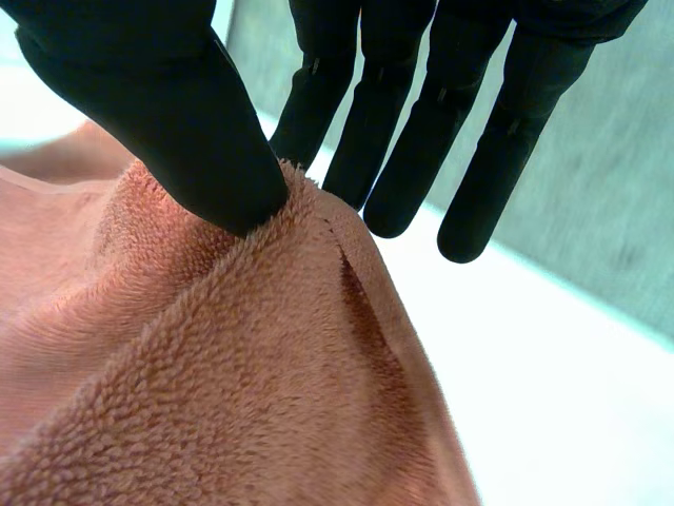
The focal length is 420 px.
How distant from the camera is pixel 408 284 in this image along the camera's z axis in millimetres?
407

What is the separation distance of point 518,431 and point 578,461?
0.141ft

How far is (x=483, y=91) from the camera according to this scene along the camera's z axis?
580mm

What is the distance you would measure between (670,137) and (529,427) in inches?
15.89

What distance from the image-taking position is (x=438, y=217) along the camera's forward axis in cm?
62.7

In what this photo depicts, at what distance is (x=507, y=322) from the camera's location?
0.411 m

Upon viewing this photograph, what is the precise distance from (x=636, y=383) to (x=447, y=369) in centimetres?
22.7

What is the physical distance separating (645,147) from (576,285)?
0.192m

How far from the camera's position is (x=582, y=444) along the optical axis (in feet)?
0.967

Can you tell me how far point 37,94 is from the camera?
51.9 cm

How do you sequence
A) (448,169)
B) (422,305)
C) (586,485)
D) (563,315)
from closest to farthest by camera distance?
(586,485) < (422,305) < (563,315) < (448,169)

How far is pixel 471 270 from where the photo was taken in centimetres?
49.3

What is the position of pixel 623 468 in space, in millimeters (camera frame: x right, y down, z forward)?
(203, 153, 287)

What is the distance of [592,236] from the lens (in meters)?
0.544

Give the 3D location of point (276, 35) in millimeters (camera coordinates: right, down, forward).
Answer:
(-105, -394, 761)

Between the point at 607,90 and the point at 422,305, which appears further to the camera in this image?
the point at 607,90

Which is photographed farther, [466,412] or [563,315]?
[563,315]

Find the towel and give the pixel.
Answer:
(211, 401)
